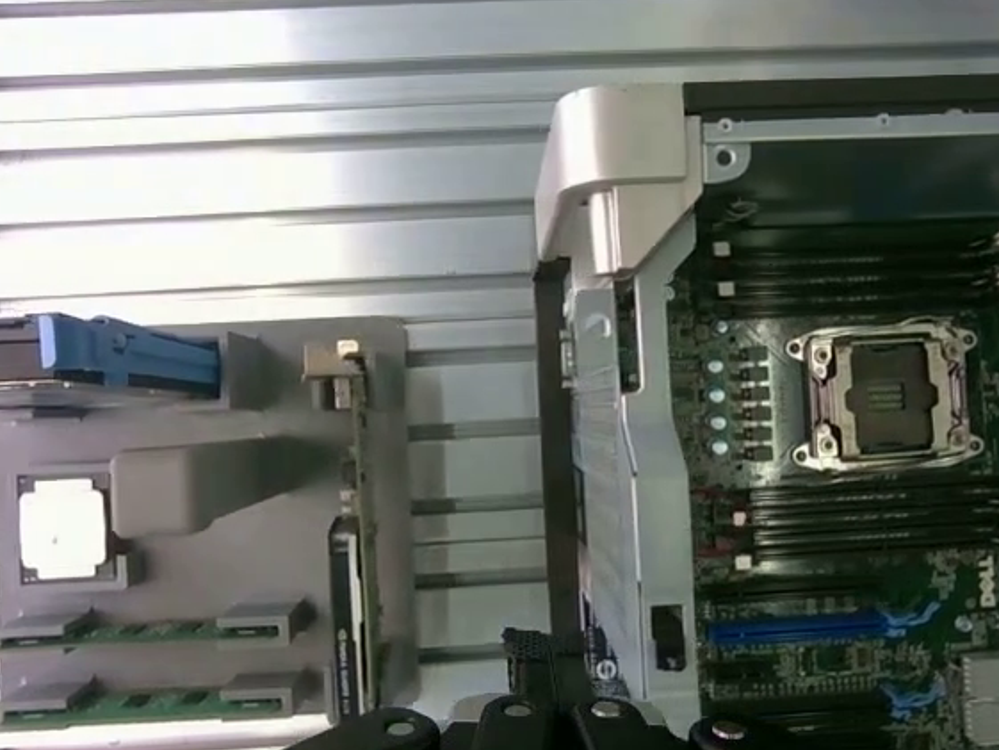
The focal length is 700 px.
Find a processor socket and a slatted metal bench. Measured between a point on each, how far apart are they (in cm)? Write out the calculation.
Processor socket: pixel (884, 396), depth ≈ 36.3 cm
Slatted metal bench: pixel (244, 138), depth ≈ 38.0 cm
Offset across the image ≈ 36.7 cm
Depth offset = 38.0 − 36.3 = 1.7 cm
Total distance = √(offset across the image² + depth offset²) = √(36.7² + 1.7²) = 36.7 cm
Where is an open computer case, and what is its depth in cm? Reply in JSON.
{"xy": [604, 230], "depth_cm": 22.0}
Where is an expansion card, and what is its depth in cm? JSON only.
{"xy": [351, 586], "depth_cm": 29.4}
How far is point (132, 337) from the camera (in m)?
0.25
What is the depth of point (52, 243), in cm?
37.7
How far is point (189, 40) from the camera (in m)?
0.38
